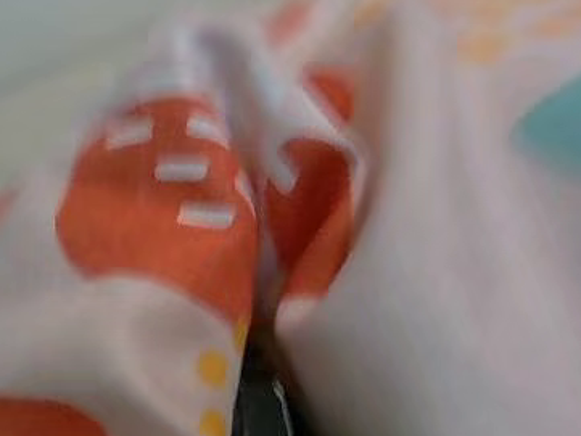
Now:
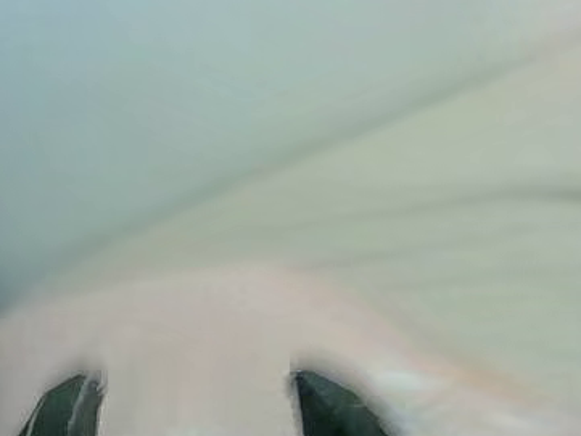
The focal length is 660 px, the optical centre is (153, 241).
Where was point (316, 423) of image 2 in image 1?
on the gripper
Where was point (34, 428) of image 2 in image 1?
on the gripper
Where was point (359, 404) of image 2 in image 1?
on the gripper
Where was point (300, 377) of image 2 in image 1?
on the gripper
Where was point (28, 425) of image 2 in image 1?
on the gripper
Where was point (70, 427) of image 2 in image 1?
on the gripper
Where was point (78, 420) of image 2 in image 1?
on the gripper
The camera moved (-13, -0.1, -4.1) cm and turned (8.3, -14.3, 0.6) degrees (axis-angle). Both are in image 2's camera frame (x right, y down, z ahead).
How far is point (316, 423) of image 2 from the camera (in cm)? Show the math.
Same point in image 1: it moves with the camera, so can't triangulate
Depth ≈ 10.0 cm
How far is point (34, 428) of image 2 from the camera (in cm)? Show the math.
Same point in image 1: it moves with the camera, so can't triangulate
Depth ≈ 8.9 cm
